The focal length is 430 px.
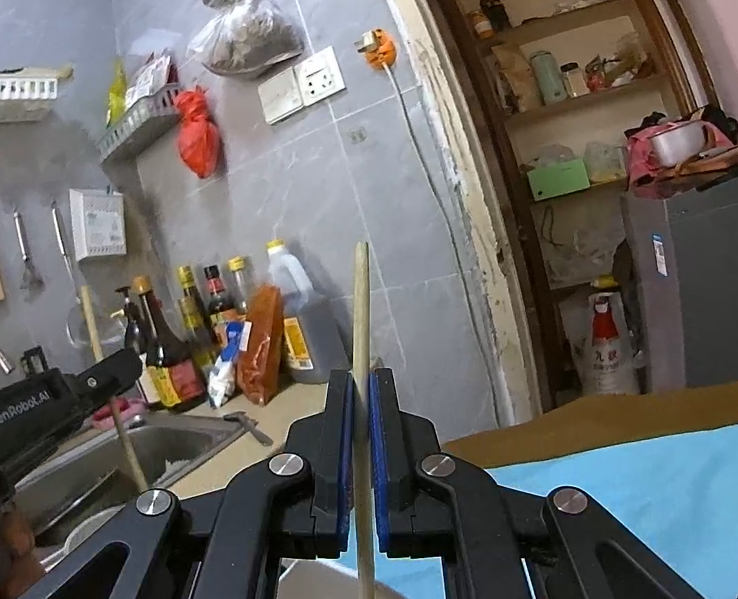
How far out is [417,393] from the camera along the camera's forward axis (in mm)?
741

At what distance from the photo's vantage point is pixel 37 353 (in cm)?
63.1

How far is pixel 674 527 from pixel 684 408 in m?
0.13

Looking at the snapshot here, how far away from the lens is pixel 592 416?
323 millimetres

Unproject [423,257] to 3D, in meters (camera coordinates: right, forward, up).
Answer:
(0.087, 0.672, 0.066)

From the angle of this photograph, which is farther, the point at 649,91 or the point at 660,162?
the point at 649,91

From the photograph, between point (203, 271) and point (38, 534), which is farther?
point (203, 271)

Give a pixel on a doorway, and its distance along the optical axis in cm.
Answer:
(599, 121), 155.4 cm

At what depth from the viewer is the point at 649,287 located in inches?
40.17

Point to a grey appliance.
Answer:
(725, 281)

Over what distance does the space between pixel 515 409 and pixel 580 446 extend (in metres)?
0.41

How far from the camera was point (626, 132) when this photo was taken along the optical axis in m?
1.46

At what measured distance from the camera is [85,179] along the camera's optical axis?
2.638ft

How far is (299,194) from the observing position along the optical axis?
739 mm

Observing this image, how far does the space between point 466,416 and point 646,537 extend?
526 millimetres

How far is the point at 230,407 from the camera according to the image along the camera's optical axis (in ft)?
2.28

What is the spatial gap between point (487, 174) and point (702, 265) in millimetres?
594

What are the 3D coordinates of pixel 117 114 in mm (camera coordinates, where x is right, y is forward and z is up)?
(-566, 769, 410)

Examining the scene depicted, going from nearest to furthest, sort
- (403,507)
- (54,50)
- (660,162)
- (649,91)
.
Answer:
(403,507), (54,50), (660,162), (649,91)
